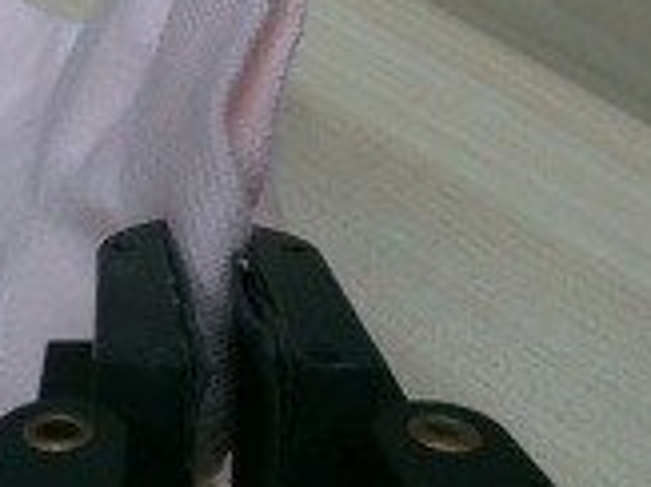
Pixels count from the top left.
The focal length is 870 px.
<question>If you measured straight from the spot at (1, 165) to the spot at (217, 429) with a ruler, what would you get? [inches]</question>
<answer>roughly 3.2 inches</answer>
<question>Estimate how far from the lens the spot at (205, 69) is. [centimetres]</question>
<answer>I'd say 9.6 centimetres.</answer>
